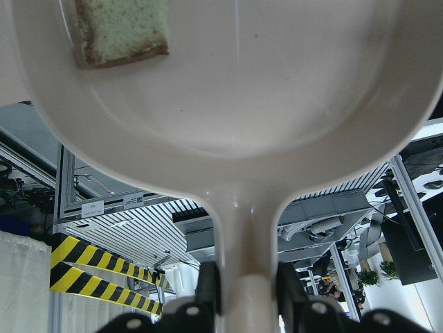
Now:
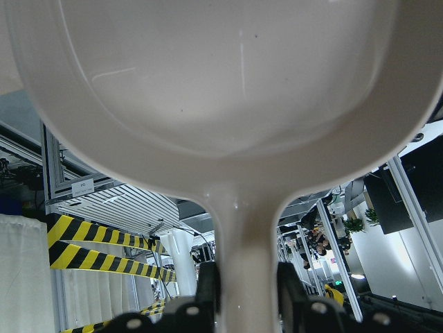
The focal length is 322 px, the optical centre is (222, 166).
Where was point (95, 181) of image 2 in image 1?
[105, 203]
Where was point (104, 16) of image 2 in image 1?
out of view
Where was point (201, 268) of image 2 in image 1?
on the gripper
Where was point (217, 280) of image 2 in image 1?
on the gripper
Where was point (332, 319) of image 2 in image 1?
on the gripper
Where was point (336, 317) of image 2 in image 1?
on the gripper
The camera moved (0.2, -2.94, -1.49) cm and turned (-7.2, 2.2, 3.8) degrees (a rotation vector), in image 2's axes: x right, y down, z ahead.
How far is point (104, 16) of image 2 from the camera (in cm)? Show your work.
Match in image 1: out of view, so can't triangulate
Depth by eye: about 18.4 cm
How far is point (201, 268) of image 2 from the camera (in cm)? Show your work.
Match in image 1: it moves with the camera, so can't triangulate
Depth by eye: about 14.9 cm
